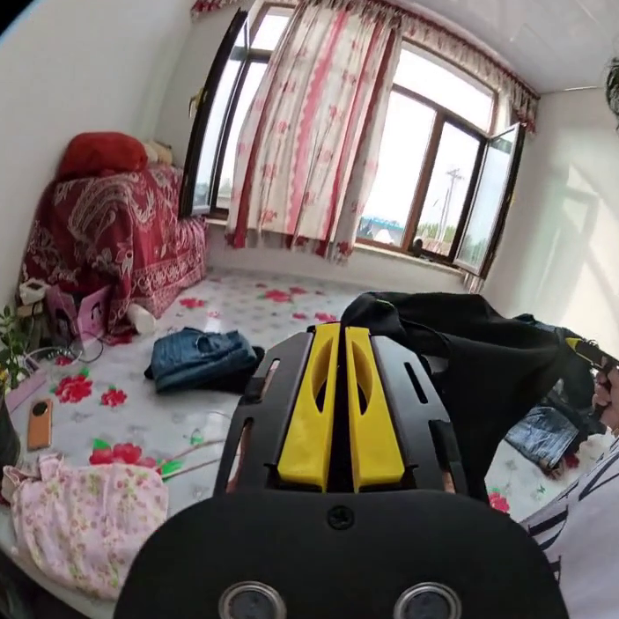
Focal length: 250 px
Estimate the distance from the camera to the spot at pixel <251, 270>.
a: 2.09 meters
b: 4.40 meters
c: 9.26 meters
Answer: a
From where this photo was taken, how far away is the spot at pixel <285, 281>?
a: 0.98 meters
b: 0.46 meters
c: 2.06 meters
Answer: c
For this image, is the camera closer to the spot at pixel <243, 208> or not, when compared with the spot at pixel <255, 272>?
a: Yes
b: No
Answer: a
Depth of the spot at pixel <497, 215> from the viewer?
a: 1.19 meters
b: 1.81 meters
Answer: b
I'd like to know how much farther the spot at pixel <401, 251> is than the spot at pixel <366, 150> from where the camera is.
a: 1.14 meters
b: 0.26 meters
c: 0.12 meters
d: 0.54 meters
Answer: d
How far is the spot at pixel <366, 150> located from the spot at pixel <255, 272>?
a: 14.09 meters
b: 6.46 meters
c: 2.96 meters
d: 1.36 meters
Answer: d
